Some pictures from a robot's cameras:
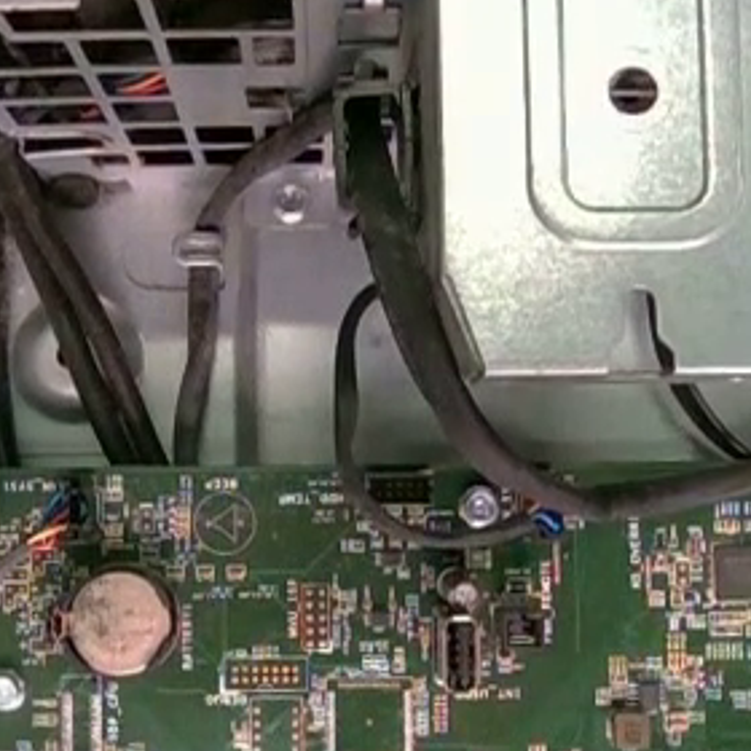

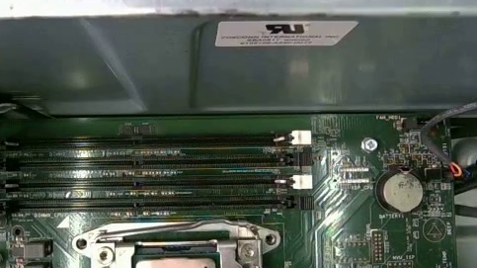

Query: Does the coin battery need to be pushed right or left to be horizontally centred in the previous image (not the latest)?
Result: right
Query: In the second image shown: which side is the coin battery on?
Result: right
